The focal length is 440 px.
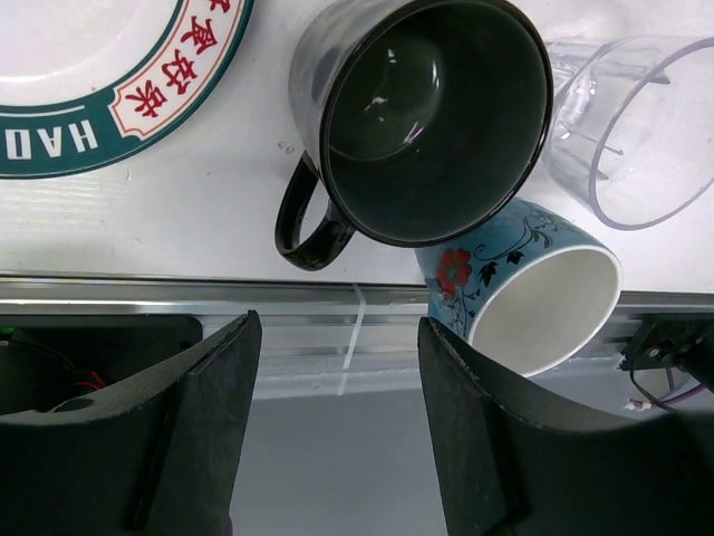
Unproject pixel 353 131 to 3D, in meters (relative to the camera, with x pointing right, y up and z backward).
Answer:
(-0.001, 0.072, -0.225)

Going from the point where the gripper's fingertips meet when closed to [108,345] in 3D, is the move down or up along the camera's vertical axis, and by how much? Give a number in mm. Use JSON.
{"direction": "down", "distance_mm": 26}

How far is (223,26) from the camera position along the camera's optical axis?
173mm

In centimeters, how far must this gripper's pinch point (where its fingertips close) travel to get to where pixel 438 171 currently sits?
9.9

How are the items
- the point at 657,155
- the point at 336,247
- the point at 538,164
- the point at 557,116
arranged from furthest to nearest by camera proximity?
the point at 538,164 > the point at 657,155 > the point at 557,116 > the point at 336,247

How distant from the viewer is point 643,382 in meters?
0.493

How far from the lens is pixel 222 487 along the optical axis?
0.110 metres

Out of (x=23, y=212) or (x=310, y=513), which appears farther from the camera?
(x=310, y=513)

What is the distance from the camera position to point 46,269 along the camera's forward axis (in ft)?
0.746

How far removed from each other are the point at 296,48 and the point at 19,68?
11.3 centimetres

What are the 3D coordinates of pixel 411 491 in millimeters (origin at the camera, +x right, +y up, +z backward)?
(61, -243, -478)

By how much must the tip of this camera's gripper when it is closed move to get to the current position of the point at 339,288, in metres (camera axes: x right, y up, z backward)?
(-0.005, 0.006, -0.146)

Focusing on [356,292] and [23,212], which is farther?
[356,292]

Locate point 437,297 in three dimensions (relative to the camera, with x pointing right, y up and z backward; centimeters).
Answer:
(4.3, -1.4, -22.6)

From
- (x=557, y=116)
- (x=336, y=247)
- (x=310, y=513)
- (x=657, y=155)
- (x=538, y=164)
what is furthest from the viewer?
(x=310, y=513)

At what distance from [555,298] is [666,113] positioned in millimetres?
110

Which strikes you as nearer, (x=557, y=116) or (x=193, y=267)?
(x=557, y=116)

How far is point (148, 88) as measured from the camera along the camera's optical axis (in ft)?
0.597

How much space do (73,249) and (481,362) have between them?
0.717 feet

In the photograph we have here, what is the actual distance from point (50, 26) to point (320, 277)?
0.590ft

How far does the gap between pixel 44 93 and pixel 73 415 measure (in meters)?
0.170

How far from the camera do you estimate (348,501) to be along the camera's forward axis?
449 millimetres

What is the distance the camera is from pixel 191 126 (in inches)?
8.23

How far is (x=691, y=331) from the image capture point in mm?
445

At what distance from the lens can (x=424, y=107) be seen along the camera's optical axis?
8.89 inches

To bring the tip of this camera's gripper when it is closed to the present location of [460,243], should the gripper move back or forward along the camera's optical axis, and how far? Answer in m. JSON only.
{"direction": "forward", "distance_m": 0.062}

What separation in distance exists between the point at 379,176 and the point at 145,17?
0.121 metres
